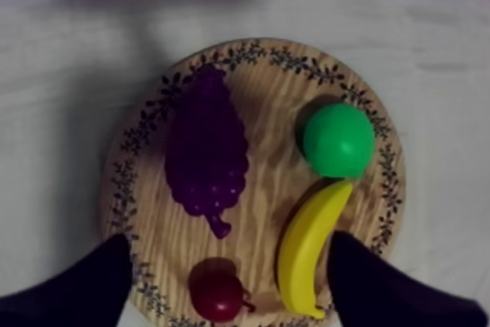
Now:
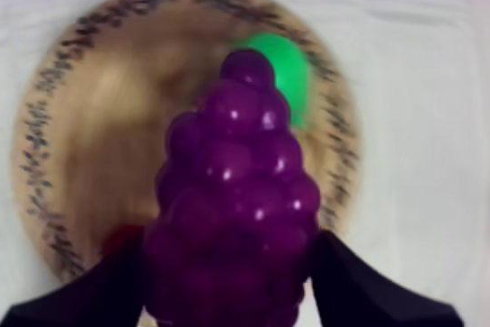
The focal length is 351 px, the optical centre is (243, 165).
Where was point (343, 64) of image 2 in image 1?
[395, 118]
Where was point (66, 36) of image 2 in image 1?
[146, 96]
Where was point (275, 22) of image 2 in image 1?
[344, 84]
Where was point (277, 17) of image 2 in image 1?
[344, 78]
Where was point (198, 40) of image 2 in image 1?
[274, 102]
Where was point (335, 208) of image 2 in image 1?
[380, 244]
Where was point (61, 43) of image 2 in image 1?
[141, 103]
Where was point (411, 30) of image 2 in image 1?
[452, 80]
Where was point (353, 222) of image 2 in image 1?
[392, 253]
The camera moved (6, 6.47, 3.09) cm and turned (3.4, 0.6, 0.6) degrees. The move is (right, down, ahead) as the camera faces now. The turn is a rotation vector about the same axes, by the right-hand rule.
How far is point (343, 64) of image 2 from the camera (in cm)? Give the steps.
In image 1: (395, 118)
Lens distortion: too large to triangulate
Depth by eye ≈ 31.1 cm
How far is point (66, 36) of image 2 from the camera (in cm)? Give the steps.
In image 1: (146, 96)
Lens distortion: too large to triangulate
Depth by eye ≈ 24.0 cm
